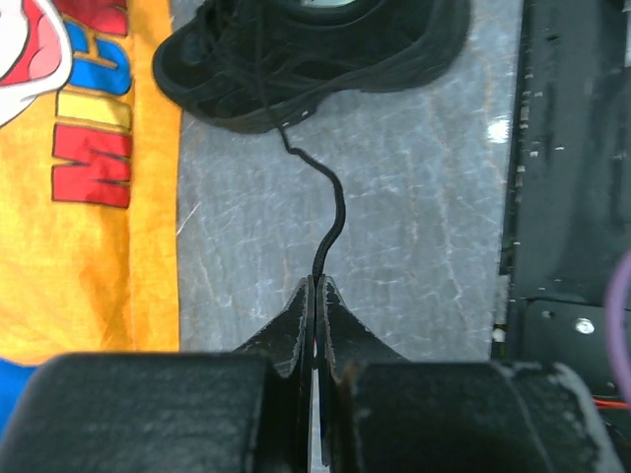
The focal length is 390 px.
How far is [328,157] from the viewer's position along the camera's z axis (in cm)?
34.6

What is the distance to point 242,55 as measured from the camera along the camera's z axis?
0.29m

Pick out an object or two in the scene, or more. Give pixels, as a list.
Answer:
- lace (340, 207)

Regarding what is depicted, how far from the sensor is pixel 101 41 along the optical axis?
1.213 ft

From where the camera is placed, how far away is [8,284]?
36.1cm

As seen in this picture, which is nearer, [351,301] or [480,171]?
[480,171]

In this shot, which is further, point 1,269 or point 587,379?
point 1,269

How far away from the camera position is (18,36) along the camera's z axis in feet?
1.15

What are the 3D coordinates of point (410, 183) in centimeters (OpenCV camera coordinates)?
(7.3, -4.4, 31.6)

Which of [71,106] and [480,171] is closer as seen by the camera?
[480,171]

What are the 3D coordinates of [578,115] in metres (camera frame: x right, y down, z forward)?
(0.179, -0.085, 0.267)

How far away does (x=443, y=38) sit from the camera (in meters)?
0.26

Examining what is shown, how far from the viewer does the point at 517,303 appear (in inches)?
11.10

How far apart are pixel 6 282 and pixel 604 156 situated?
50.9cm

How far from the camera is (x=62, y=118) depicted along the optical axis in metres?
0.36

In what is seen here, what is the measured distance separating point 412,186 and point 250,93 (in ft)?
0.50

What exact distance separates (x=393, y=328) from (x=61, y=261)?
311 millimetres

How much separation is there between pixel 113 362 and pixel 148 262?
1.338 ft
